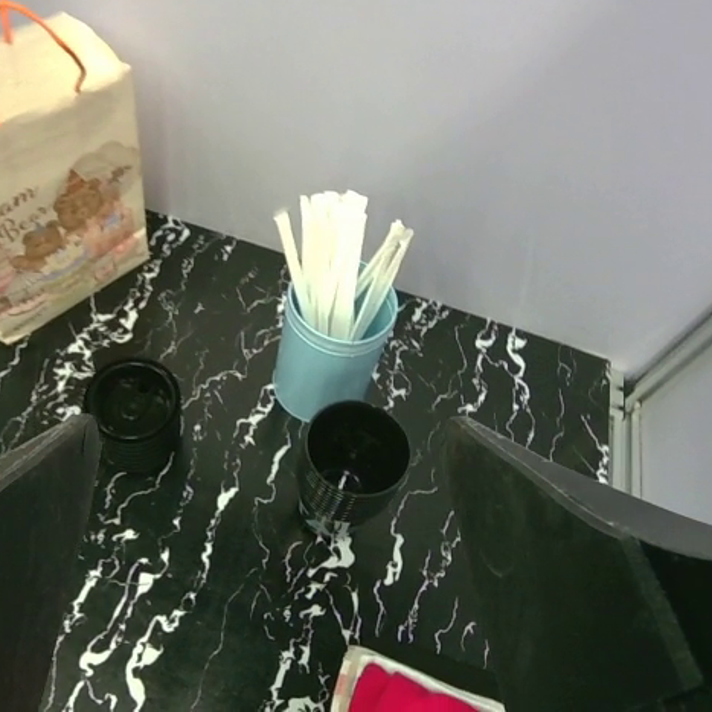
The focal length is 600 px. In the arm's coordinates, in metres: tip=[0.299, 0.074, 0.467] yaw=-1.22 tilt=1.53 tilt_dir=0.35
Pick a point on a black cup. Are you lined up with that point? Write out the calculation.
Black cup: at (133, 398)
Spot straight below the gripper: (224, 698)
Gap right in the picture ≈ -0.102 m
Gap up in the picture ≈ 0.243 m
Picture right, in the arm's axes = (cos(yaw), sin(yaw)) = (cos(-1.22), sin(-1.22)) = (0.344, -0.939)
Picture up, in the arm's axes = (-sin(yaw), cos(yaw)) = (0.939, 0.344)
Move = gap right × picture right + gap up × picture up = -0.102 × (0.344, -0.939) + 0.243 × (0.939, 0.344) = (0.193, 0.179) m
New position = tip + move = (0.299, 0.074) + (0.193, 0.179) = (0.492, 0.253) m
Distance to move = √(0.193² + 0.179²) = 0.263 m
Lined up (within 0.02 m)? 0.263 ≥ 0.02, so no
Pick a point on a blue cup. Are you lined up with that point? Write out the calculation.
Blue cup: at (322, 369)
Spot straight below the gripper: (224, 698)
Gap right in the picture ≈ 0.078 m
Gap up in the picture ≈ 0.262 m
Picture right, in the arm's axes = (cos(yaw), sin(yaw)) = (cos(-1.22), sin(-1.22)) = (0.344, -0.939)
Picture up, in the arm's axes = (-sin(yaw), cos(yaw)) = (0.939, 0.344)
Move = gap right × picture right + gap up × picture up = 0.078 × (0.344, -0.939) + 0.262 × (0.939, 0.344) = (0.273, 0.017) m
New position = tip + move = (0.299, 0.074) + (0.273, 0.017) = (0.572, 0.091) m
Distance to move = √(0.273² + 0.017²) = 0.274 m
Lined up (within 0.02 m)? 0.274 ≥ 0.02, so no
